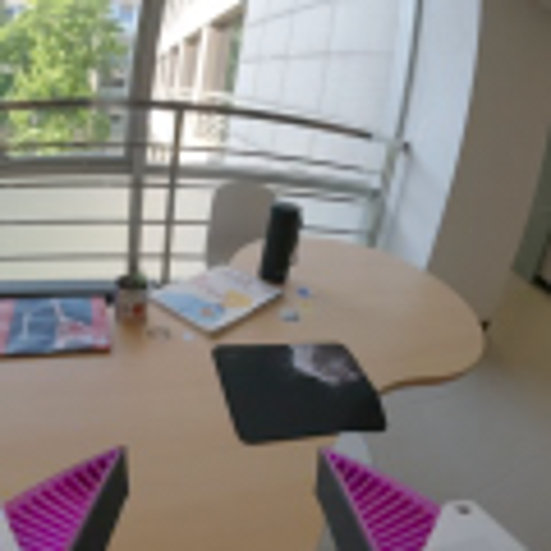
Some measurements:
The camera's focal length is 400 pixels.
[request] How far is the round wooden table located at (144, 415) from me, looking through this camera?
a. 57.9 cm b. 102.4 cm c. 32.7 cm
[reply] a
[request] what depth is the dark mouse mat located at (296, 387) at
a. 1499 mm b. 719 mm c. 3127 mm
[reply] b
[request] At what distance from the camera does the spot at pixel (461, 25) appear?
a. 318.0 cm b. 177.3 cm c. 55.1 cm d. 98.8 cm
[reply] b
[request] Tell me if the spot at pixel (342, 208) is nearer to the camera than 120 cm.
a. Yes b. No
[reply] b
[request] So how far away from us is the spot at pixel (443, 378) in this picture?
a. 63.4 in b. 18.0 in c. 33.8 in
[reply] c
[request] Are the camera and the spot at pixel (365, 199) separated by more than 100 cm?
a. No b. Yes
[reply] b
